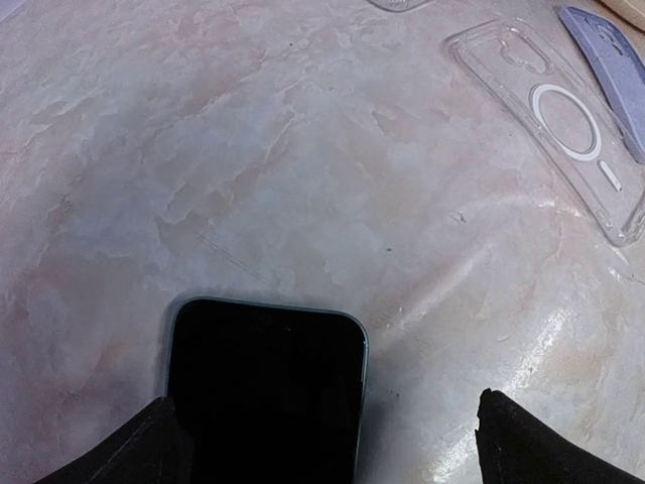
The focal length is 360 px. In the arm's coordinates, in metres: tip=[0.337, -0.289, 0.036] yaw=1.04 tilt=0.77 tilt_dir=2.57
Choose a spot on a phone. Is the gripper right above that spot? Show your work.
Phone: pixel (267, 378)
Where the gripper would land: (325, 407)
Gap right in the image ~ -0.020 m
Gap up in the image ~ 0.011 m
Image right, in the arm's axes = (cos(yaw), sin(yaw)) = (cos(1.04), sin(1.04)) = (0.506, 0.862)
Image up, in the arm's axes = (-sin(yaw), cos(yaw)) = (-0.862, 0.506)
Move = gap right * image right + gap up * image up = -0.020 * (0.506, 0.862) + 0.011 * (-0.862, 0.506) = (-0.020, -0.012) m
Goal = tip + move = (0.337, -0.289) + (-0.020, -0.012) = (0.317, -0.301) m
Length of the move = sqrt((-0.020)**2 + (-0.012)**2) = 0.023 m
Lined up (within 0.02 m)? 0.023 >= 0.02, so no
